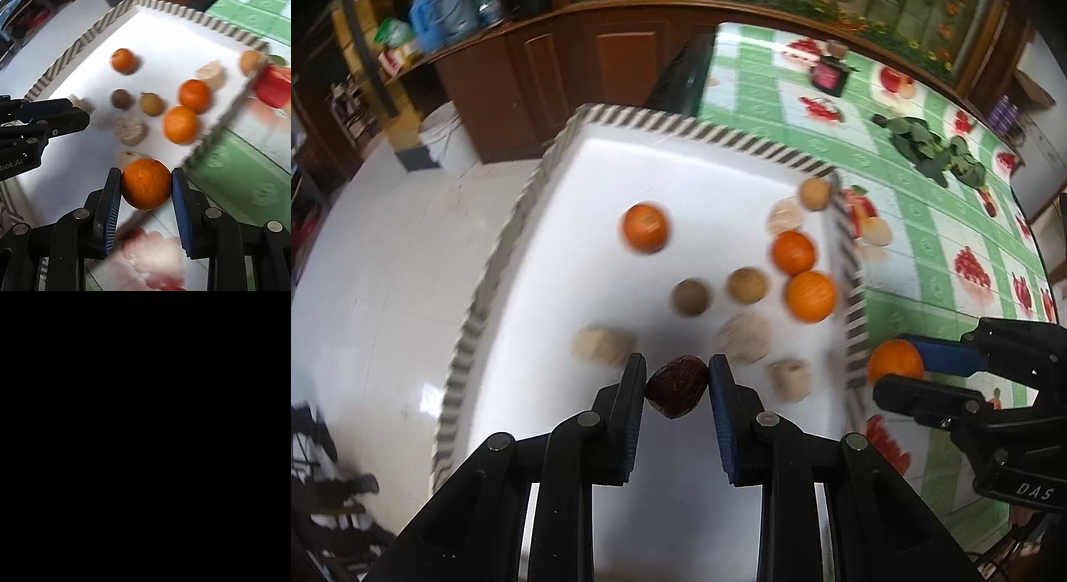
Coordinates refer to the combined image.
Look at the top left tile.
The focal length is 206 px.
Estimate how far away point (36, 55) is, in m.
2.373
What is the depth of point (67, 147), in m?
0.238
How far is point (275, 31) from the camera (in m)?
0.212
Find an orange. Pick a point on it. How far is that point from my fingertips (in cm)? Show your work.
Where the fingertips would meet: at (144, 179), depth ≈ 12.9 cm
Orange: at (146, 188), depth ≈ 10.8 cm
Ahead = object depth - fingertip depth = 10.8 - 12.9 = -2.1 cm
Right of the fingertips ≈ 0.1 cm
Down from the fingertips ≈ -0.1 cm
Straight-line distance = √(ahead² + right² + down²) = √((-2.1)² + 0.1² + (-0.1)²) = 2.1 cm
